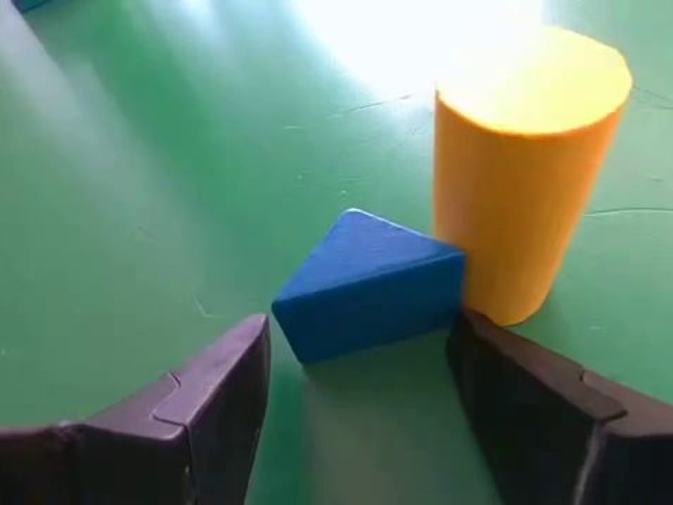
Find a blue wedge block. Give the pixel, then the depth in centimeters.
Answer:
(365, 286), 9.7 centimeters

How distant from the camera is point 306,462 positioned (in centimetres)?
10.1

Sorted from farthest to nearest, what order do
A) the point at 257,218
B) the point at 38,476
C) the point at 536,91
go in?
the point at 257,218 > the point at 536,91 > the point at 38,476

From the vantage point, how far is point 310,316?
10.1 cm

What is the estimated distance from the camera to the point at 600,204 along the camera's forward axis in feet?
0.422

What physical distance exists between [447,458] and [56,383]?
0.339ft

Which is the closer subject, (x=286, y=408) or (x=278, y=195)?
(x=286, y=408)

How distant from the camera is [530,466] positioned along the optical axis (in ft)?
0.241

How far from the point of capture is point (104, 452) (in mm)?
40

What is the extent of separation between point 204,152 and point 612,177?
135 millimetres

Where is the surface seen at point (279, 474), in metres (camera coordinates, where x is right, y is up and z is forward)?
(-0.013, -0.049, 0.100)

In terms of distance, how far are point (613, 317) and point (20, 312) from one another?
0.166 metres

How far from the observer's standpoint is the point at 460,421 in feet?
0.332

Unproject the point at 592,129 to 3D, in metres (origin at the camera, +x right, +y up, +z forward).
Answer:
(0.037, 0.018, 0.067)

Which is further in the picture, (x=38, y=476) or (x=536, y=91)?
(x=536, y=91)

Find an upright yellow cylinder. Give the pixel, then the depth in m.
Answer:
(526, 167), 0.071 m

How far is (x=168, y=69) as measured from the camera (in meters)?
0.205

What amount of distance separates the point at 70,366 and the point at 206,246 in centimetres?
5.1

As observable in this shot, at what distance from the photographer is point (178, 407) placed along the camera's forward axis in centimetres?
6.2
